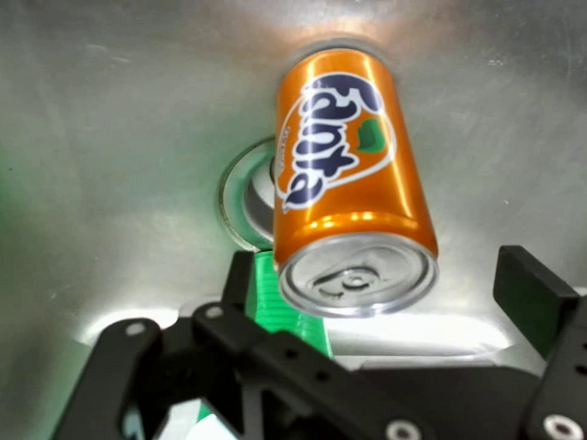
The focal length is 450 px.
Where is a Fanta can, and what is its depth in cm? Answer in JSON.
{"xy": [348, 159], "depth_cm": 15.1}
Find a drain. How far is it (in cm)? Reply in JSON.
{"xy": [247, 196], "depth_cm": 28.1}
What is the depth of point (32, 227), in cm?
25.6
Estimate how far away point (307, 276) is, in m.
0.15
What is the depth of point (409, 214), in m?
0.14
